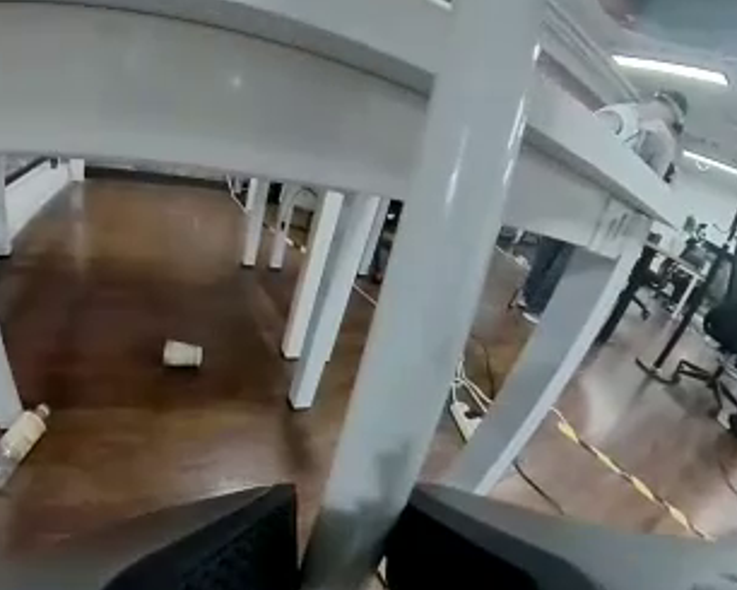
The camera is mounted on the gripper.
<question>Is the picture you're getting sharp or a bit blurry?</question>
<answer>A bit blurry</answer>
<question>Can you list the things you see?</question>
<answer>I see a cup, a bottle, white table legs, a power strip with cables, yellow striped tape, office chairs and a person.</answer>
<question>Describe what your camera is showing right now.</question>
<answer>My gripper is holding or right up against a pale pole near white tables, with a cup and a bottle lying on a brown floor and an office-like area with a person to the right.</answer>
<question>How much larger is the depth of the point at (148, 189) than that of the point at (653, 408)?</question>
<answer>About 26.7in</answer>
<question>Can you tell how far the plastic bottle near (13, 449) is from the camera?</question>
<answer>About 19.6in</answer>
